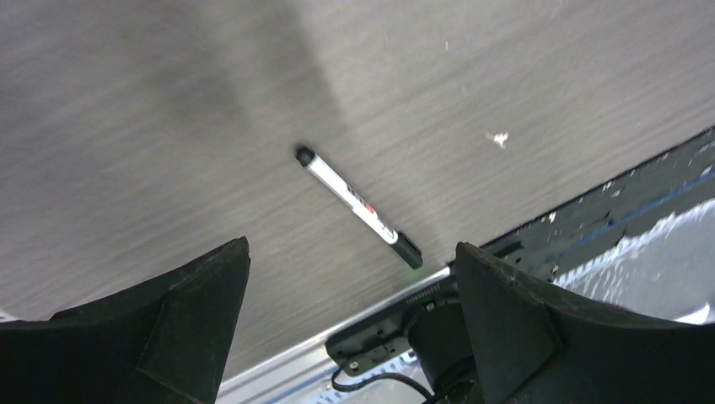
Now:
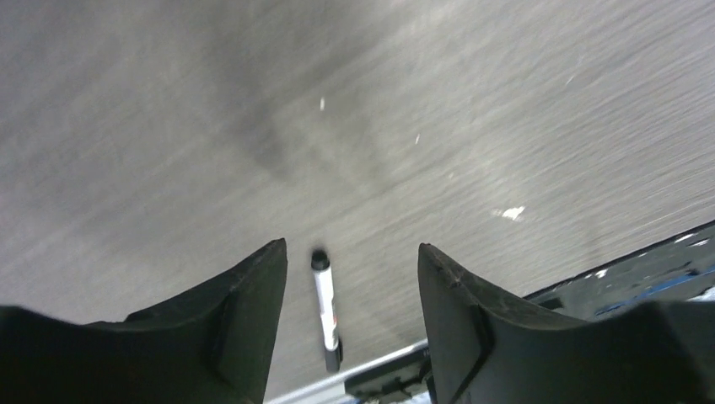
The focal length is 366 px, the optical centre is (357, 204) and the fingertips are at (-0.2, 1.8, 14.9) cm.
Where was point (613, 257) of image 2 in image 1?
[562, 200]
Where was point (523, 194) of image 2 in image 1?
[509, 119]
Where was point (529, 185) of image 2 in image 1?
[515, 111]
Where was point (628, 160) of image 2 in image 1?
[594, 93]
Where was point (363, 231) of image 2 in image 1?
[382, 140]
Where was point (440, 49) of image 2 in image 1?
out of view
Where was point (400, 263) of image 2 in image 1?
[406, 184]
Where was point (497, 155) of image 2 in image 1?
[497, 75]
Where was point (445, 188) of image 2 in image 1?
[457, 103]
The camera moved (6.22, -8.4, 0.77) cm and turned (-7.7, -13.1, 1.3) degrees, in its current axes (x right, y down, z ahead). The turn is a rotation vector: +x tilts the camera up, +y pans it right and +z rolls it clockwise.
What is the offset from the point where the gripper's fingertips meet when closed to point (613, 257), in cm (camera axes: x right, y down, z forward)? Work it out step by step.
Same point in image 1: (562, 200)
Lens distortion: small
Without the rotation = (562, 200) rotated by (7.7, 13.1, -1.3) degrees = (694, 138)
Disparity in y = 138 - 257 = -119 px
Pixels from centre = 138 - 204 = -66 px
Depth = (focal length · move down - pixels from centre · move ahead) / disparity = (366 · (-8.4) - (-66) · 0.77) / (-119) = (-3074.4 - (-50.82)) / (-119) = -3023.58 / (-119) = 25.4 cm
Right of the camera ≈ 18.0 cm
Down from the camera ≈ 3.7 cm
Offset = (right, down, depth) - fingertips = (18.0, 3.7, 25.4) - (-0.2, 1.8, 14.9) = (18.2, 1.9, 10.5) cm
Between the fingers? no
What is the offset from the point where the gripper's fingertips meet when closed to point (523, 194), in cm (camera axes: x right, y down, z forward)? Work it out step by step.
Same point in image 1: (509, 119)
Lens distortion: small
Without the rotation = (509, 119) rotated by (7.7, 13.1, -1.3) degrees = (627, 44)
Disparity in y = 44 - 194 = -150 px
Pixels from centre = 44 - 204 = -160 px
Depth = (focal length · move down - pixels from centre · move ahead) / disparity = (366 · (-8.4) - (-160) · 0.77) / (-150) = (-3074.4 - (-123.2)) / (-150) = -2951.2 / (-150) = 19.7 cm
Right of the camera = (x - centre x) · depth / focal length = (523 - 357) · 19.7 / 366 = 8.9 cm
Down from the camera = (y - centre y) · depth / focal length = (194 - 204) · 19.7 / 366 = -0.5 cm
Offset = (right, down, depth) - fingertips = (8.9, -0.5, 19.7) - (-0.2, 1.8, 14.9) = (9.1, -2.3, 4.8) cm
Between the fingers? no
